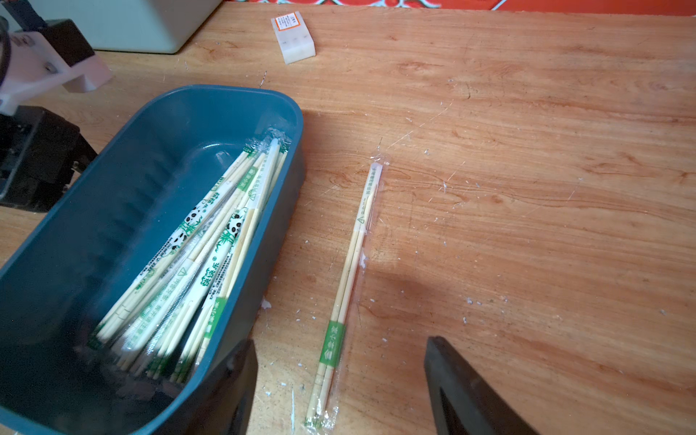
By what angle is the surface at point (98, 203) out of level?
82 degrees
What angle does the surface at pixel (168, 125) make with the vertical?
10 degrees
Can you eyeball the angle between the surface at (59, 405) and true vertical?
4 degrees
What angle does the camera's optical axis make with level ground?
61 degrees
